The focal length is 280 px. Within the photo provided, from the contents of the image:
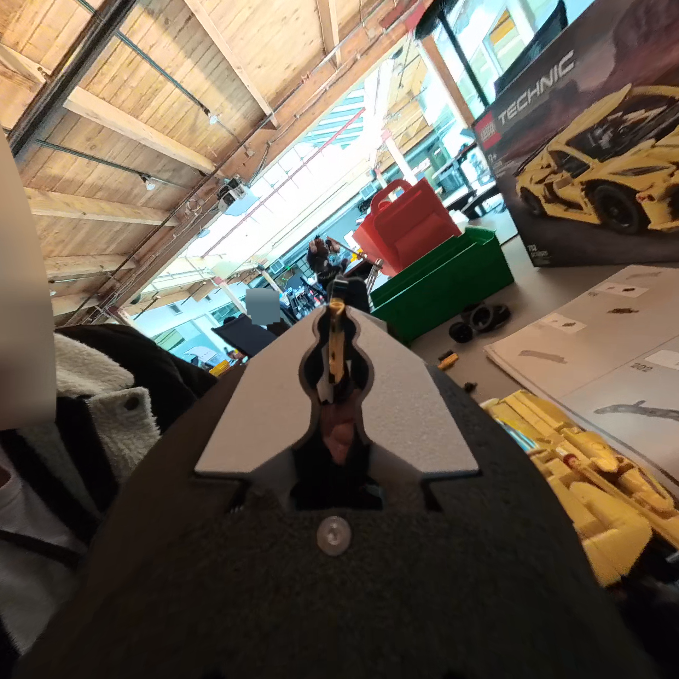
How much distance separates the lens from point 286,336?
0.109 m

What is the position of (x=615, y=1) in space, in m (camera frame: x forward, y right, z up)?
(0.236, 0.228, 0.279)

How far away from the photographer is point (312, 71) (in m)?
4.018

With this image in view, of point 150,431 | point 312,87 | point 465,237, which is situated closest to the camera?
point 150,431

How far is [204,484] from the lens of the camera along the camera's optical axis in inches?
2.43

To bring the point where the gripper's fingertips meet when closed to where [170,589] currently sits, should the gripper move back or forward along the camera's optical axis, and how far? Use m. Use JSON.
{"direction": "back", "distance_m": 0.109}

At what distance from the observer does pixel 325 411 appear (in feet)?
0.835

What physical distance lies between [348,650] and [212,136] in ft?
17.556

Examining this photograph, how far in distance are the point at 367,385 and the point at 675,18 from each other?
371mm

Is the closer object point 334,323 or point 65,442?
point 334,323

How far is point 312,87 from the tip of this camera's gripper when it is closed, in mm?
5583

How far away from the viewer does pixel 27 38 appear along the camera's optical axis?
2.037 m

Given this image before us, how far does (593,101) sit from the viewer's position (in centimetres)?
28.7

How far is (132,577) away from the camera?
4.5cm

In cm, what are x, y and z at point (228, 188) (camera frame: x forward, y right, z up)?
(445.5, -173.4, 235.8)

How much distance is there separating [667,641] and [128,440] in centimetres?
42.4

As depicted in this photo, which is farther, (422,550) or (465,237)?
(465,237)

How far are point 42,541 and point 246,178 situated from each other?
17.646 feet

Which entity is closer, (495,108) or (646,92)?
(646,92)

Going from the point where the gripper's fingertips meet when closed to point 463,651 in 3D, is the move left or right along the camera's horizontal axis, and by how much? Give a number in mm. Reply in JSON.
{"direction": "right", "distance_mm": 17}

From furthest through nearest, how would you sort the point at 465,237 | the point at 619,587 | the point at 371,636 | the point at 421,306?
1. the point at 465,237
2. the point at 421,306
3. the point at 619,587
4. the point at 371,636

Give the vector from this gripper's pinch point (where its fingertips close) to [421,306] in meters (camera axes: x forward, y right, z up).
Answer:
(0.398, 0.158, 0.049)

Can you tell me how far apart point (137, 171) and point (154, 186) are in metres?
0.362

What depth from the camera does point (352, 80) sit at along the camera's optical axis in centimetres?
424.4

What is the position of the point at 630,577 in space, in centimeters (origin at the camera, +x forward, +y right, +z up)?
(12.4, 12.7, -10.4)

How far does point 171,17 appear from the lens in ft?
8.333

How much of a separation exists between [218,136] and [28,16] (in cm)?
239.5
